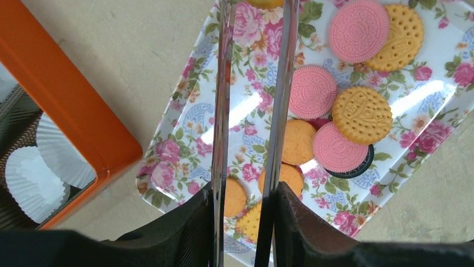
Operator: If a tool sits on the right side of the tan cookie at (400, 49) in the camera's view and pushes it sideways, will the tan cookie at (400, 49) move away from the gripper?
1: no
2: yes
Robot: 1
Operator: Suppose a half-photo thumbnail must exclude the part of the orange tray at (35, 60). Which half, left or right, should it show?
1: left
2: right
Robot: 2
